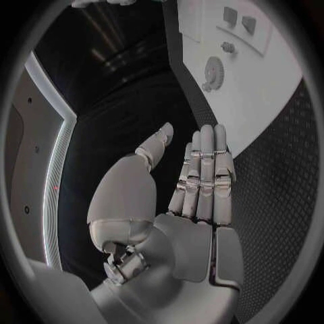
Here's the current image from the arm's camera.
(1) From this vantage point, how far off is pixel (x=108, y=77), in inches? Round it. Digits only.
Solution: 45
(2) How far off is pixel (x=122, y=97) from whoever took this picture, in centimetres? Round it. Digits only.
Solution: 142
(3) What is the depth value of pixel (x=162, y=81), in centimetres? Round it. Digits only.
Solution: 146
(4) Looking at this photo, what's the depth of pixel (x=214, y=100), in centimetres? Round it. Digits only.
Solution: 19
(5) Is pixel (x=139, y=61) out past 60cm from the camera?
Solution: yes
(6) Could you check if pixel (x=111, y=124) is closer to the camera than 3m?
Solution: yes
